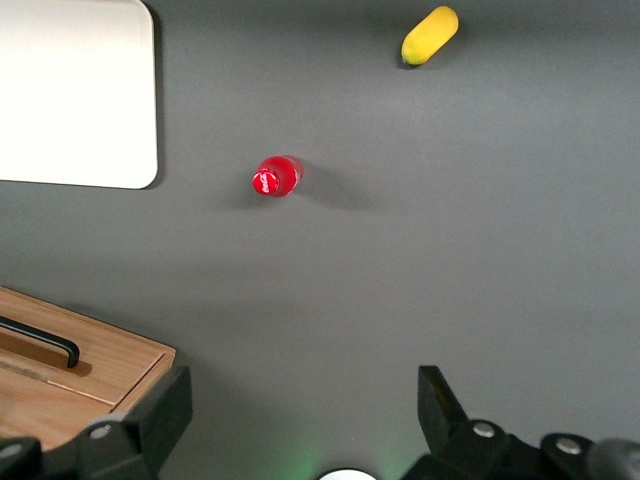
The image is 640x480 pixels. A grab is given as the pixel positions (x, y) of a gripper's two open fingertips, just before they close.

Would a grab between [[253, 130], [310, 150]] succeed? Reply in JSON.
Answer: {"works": false, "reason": "misses"}

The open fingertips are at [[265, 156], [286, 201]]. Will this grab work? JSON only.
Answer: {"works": true}

